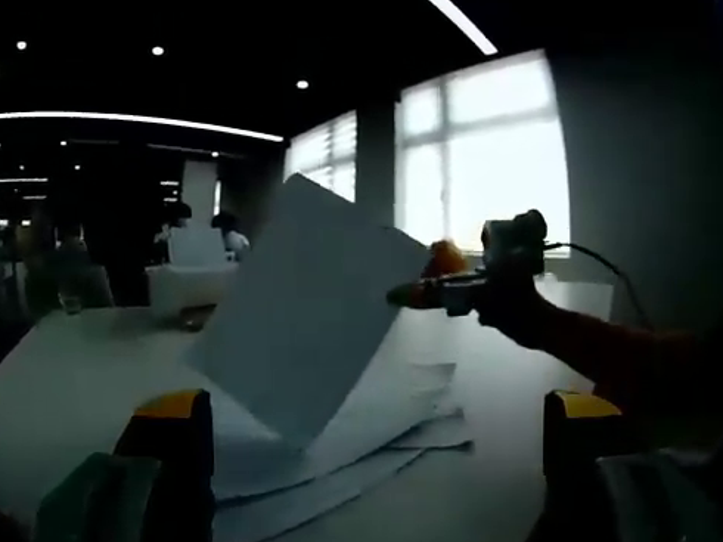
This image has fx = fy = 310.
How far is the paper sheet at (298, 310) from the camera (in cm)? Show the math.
Real size ≈ 17.6 cm
Endpoints: (237, 276), (374, 353)
Apparent size = √((374 − 237)² + (353 − 276)²) = 157 px
Depth = focal length × real size / apparent size = 310 × 17.6 / 157 = 34.8 cm
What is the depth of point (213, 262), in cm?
104.4
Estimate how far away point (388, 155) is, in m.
3.322
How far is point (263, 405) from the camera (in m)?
0.296
